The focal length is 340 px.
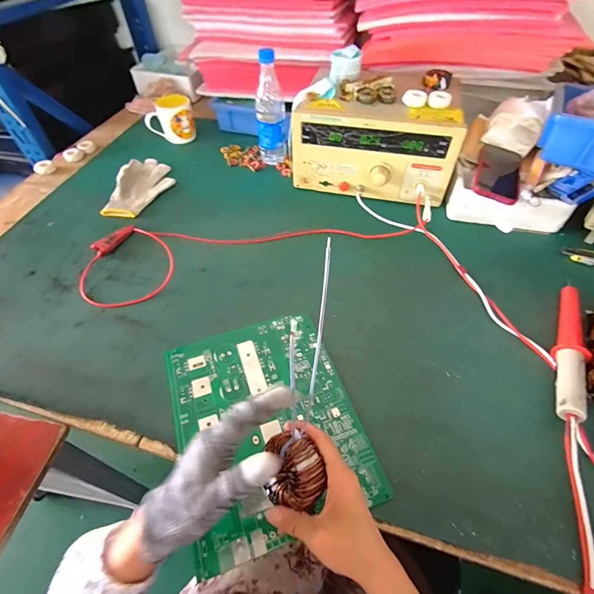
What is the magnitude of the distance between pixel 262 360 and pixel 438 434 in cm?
25.4

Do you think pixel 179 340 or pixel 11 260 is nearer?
pixel 179 340

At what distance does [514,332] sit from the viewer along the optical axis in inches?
19.87

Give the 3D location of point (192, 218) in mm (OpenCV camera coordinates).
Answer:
(-225, -168, 731)

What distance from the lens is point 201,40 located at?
2.992 ft

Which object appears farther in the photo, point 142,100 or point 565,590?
point 142,100

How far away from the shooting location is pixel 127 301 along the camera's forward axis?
1.895ft

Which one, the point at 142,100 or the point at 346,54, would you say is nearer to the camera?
the point at 346,54

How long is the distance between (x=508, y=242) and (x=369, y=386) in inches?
15.92

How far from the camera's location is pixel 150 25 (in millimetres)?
1132

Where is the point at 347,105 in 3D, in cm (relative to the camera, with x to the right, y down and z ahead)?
(9.8, -37.1, 65.7)

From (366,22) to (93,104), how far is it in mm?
986

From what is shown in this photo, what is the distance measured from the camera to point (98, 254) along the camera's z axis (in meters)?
0.63

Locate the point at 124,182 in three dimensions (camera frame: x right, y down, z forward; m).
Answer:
(-0.394, -0.260, 0.774)

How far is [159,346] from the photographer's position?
531mm

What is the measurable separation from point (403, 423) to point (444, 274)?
26.6cm

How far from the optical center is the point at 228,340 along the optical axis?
52.2cm

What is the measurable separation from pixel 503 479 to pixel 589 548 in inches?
3.46

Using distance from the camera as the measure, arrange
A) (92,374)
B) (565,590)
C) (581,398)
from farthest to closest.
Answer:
(92,374)
(581,398)
(565,590)

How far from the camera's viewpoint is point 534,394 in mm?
441

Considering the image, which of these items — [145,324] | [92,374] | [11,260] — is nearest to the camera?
[92,374]

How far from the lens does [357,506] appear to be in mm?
307

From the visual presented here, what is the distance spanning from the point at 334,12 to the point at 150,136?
0.55 m
